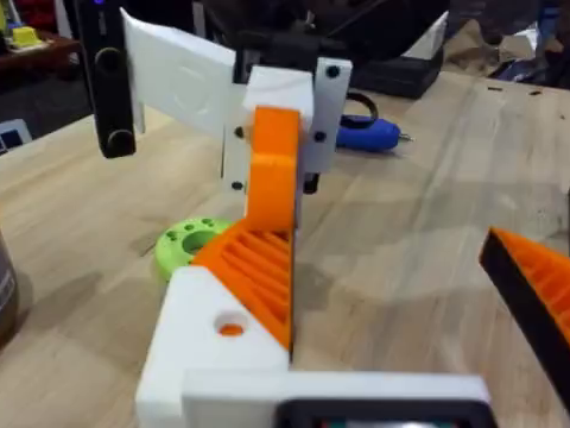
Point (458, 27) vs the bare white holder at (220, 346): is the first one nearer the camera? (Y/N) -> N.
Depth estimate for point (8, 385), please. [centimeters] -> 32 centimeters.
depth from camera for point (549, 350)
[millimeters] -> 152 millimeters.
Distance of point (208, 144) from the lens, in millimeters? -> 635 millimeters.
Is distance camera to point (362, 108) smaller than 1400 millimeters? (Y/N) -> Y.
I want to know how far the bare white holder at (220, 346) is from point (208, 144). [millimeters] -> 540 millimeters.
